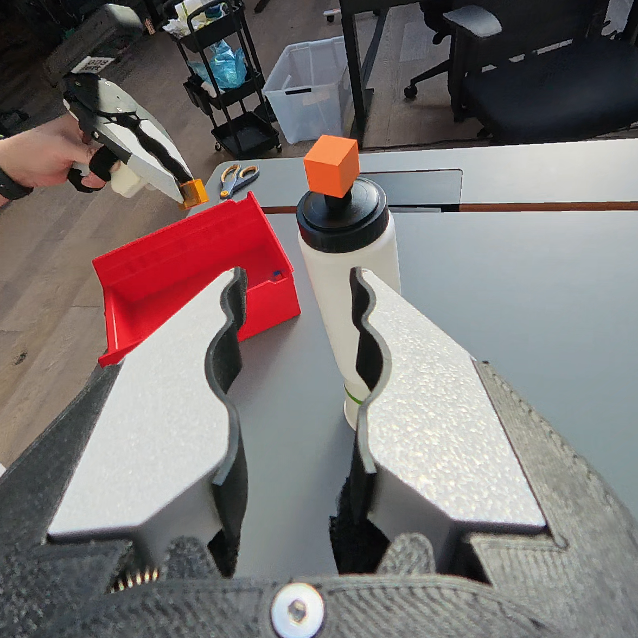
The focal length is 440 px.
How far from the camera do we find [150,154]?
0.438 meters

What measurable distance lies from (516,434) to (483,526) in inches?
0.80

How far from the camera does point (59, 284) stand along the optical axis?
2065mm

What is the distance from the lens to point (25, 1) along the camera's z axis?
3806mm

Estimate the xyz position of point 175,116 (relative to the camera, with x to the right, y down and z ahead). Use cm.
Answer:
(-99.0, -139.9, 293.0)

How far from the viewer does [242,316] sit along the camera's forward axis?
12.8 centimetres

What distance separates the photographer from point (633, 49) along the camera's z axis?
1.345 m

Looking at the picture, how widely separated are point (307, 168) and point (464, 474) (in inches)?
9.52

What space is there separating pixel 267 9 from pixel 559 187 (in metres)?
4.188

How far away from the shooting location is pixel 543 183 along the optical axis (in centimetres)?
72.1

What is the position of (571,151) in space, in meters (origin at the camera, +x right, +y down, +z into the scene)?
(0.428, -0.287, 0.751)

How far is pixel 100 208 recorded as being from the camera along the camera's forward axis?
240.3 cm

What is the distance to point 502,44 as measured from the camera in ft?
4.801

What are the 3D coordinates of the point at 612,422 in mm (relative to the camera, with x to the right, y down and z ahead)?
(313, 110, 482)

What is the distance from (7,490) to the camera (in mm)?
67

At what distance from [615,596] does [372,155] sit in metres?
0.893
